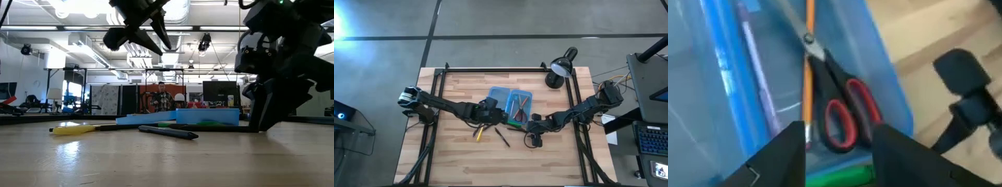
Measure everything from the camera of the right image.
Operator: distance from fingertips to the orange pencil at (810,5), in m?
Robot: 0.260 meters.
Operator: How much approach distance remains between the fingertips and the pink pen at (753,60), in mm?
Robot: 196 millimeters.
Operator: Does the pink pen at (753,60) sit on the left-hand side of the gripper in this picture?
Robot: Yes.
